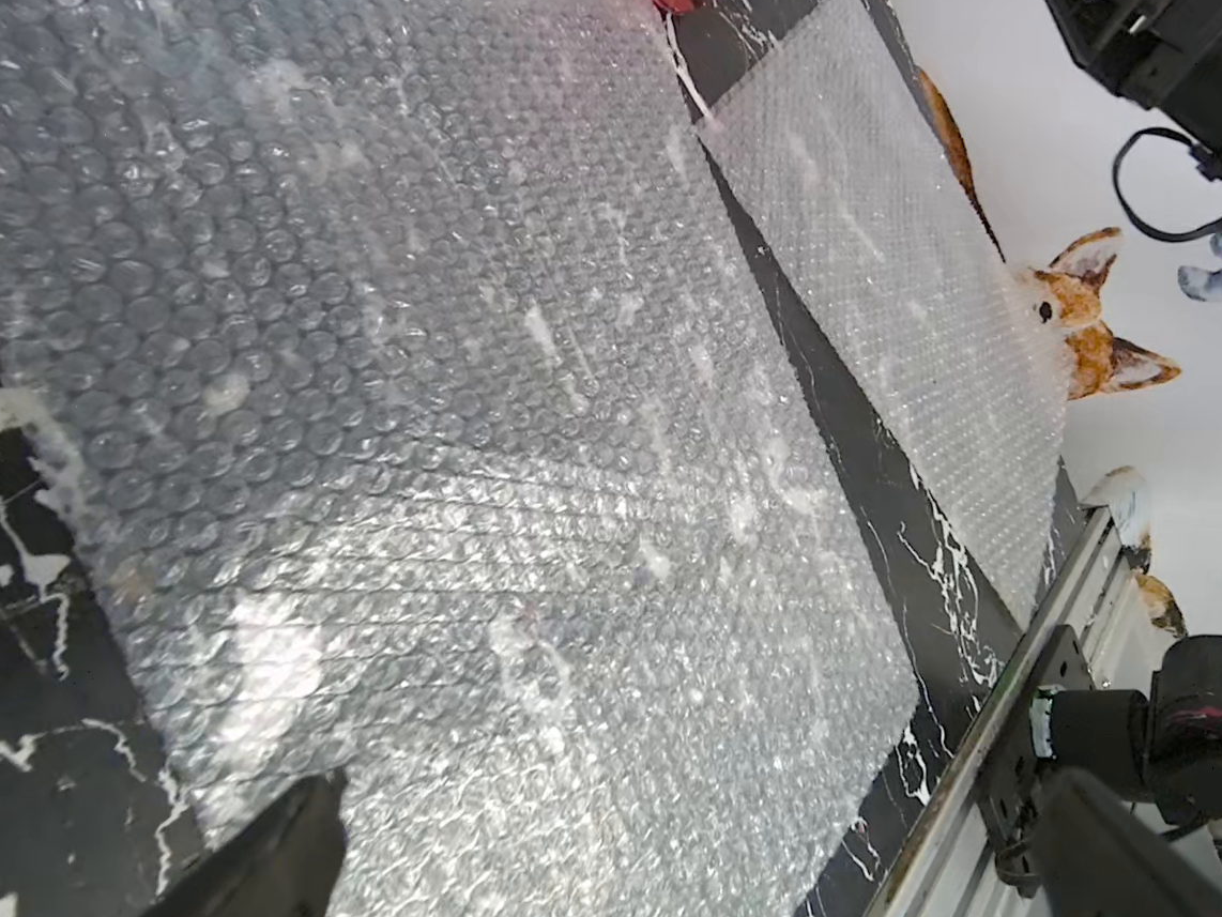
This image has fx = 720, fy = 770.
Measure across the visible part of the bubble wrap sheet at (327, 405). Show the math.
Physical size ≈ 29.4 cm
Edge pixels: (65, 509), (737, 244)
Size in pixels = √((737 - 65)² + (509 - 244)²) = 722 px
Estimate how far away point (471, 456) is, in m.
0.25
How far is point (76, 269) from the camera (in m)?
0.19
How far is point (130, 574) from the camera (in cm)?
18.1
